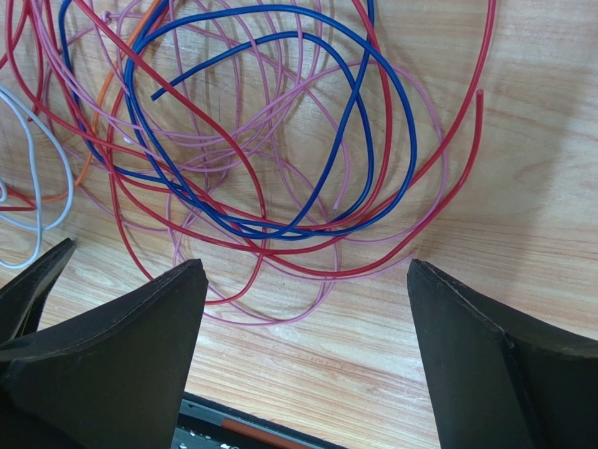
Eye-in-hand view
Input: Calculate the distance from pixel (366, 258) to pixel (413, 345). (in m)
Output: 0.048 m.
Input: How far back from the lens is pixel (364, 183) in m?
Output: 0.147 m.
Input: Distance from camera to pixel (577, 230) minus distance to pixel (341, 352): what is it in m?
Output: -0.061 m.
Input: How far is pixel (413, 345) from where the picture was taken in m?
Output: 0.176 m.
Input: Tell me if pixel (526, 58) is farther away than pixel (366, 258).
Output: No.
